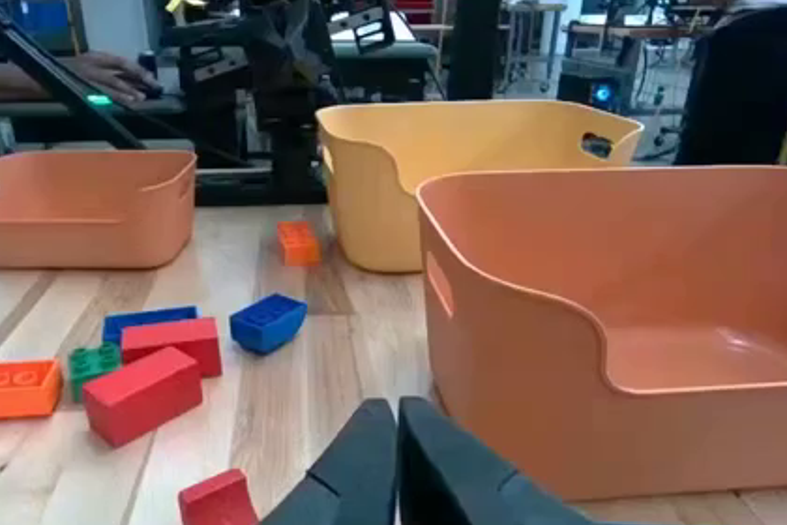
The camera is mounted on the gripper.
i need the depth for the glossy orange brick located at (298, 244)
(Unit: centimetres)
about 55.7 centimetres
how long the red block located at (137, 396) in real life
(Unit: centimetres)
about 6.6 centimetres
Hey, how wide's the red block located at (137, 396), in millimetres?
about 39 millimetres
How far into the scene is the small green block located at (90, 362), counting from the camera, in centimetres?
about 37.6 centimetres
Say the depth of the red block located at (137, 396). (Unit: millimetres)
about 334 millimetres
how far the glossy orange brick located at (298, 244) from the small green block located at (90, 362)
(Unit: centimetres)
about 23.8 centimetres
